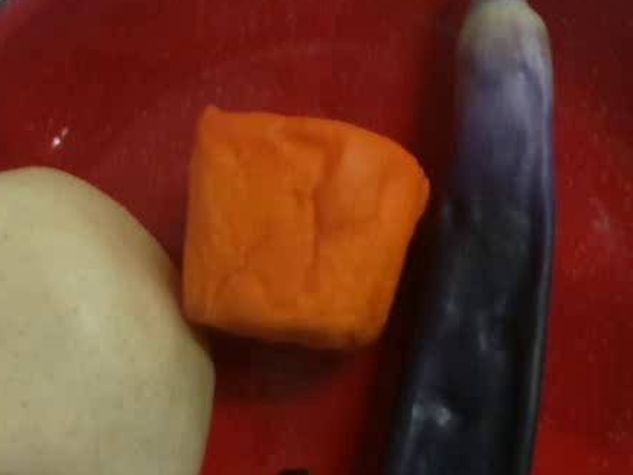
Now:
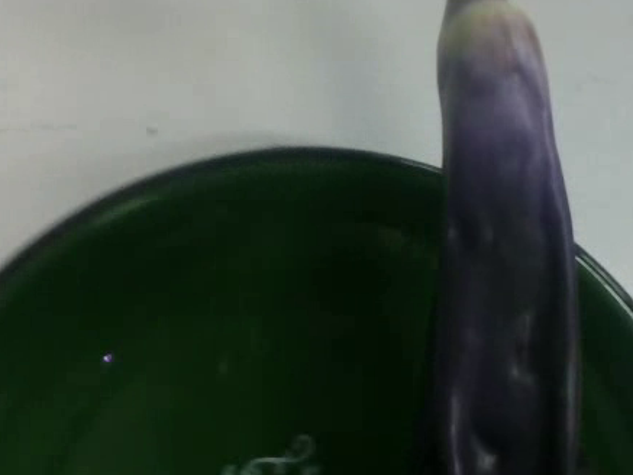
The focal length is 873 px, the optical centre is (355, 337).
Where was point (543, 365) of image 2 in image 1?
moved
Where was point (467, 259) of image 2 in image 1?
moved
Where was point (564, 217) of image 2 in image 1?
moved
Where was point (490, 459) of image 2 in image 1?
moved
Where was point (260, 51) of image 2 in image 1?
out of view
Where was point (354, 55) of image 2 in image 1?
out of view
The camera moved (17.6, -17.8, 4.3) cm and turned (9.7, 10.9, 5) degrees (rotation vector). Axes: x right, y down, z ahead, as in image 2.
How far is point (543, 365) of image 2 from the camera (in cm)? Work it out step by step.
In image 1: it moved, so can't triangulate
Estimated depth ≈ 15.9 cm
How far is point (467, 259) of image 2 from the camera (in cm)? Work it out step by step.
In image 1: it moved, so can't triangulate
Estimated depth ≈ 16.1 cm
